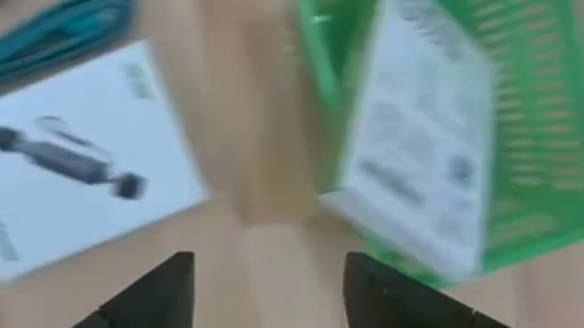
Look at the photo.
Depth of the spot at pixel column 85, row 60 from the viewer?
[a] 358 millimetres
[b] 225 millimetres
[b] 225 millimetres
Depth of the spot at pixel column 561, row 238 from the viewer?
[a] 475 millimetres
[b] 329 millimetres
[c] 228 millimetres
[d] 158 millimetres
[c] 228 millimetres
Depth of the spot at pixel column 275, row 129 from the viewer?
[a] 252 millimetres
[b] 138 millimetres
[a] 252 millimetres
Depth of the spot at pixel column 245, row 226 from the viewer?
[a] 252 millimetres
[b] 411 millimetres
[a] 252 millimetres
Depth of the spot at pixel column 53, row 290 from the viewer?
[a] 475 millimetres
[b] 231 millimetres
[b] 231 millimetres
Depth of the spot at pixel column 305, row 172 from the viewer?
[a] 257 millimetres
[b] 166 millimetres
[a] 257 millimetres
